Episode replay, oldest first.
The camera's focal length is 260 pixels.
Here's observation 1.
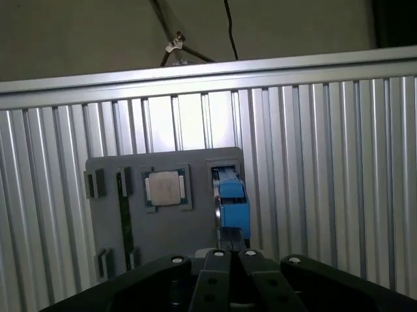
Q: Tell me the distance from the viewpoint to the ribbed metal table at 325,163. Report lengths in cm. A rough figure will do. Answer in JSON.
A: {"result_cm": 34}
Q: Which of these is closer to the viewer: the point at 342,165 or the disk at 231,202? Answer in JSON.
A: {"result": "disk at 231,202"}
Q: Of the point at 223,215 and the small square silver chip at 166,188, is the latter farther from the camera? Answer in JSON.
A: {"result": true}
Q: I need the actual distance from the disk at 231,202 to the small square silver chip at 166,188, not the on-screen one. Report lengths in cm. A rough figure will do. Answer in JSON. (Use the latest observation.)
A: {"result_cm": 15}
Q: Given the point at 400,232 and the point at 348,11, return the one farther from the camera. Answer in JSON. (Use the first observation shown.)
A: {"result": "point at 348,11"}
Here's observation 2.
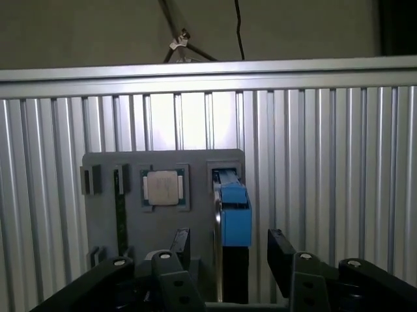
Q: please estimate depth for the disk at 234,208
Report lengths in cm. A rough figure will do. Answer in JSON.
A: {"result_cm": 17}
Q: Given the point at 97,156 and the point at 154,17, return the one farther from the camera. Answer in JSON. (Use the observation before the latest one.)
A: {"result": "point at 154,17"}
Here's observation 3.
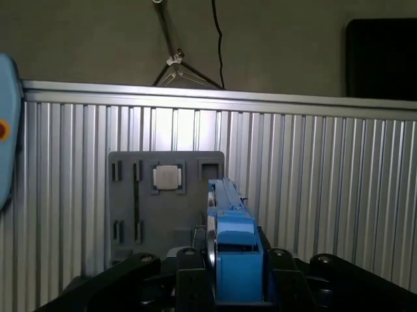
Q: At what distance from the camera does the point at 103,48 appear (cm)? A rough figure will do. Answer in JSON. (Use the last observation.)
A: {"result_cm": 117}
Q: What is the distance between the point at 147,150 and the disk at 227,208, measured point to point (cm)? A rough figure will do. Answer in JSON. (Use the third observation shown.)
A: {"result_cm": 33}
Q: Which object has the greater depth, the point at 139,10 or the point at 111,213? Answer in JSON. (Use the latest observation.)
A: {"result": "point at 139,10"}
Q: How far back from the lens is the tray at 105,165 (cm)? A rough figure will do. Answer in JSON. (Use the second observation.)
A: {"result_cm": 32}
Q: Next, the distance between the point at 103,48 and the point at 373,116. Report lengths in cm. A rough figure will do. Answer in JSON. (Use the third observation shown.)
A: {"result_cm": 113}
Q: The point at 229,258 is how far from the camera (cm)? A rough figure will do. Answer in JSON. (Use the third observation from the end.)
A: {"result_cm": 11}
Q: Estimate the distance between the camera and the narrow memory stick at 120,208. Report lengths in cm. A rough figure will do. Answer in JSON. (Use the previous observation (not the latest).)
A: {"result_cm": 31}
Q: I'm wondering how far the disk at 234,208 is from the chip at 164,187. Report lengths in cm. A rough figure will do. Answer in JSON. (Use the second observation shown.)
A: {"result_cm": 15}
